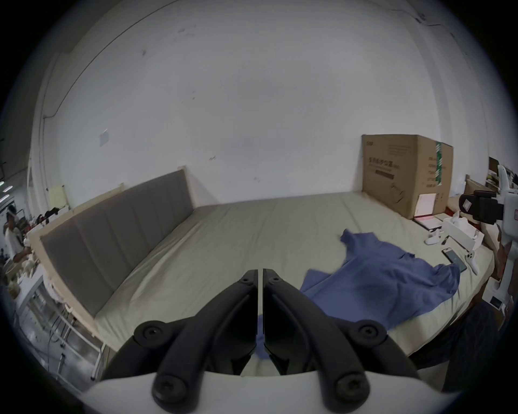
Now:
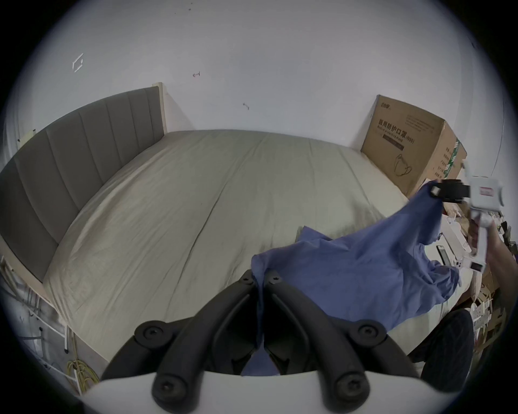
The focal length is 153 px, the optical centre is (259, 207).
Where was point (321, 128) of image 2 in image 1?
[322, 182]
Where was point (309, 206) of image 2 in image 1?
[313, 253]
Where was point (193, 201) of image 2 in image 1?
[231, 262]
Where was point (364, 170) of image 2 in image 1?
[363, 209]
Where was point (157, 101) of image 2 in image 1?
[185, 182]
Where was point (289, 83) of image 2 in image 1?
[287, 152]
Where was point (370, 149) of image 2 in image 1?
[369, 187]
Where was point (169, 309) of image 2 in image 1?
hidden
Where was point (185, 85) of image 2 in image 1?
[205, 167]
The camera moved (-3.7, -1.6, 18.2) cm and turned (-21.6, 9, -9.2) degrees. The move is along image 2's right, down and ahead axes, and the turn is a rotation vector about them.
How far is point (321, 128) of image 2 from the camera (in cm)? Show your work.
Match in image 1: (322, 182)
Lens distortion: too large to triangulate
Depth by eye ≈ 92.5 cm
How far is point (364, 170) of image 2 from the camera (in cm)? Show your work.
Match in image 1: (363, 209)
Lens distortion: too large to triangulate
Depth by eye ≈ 70.0 cm
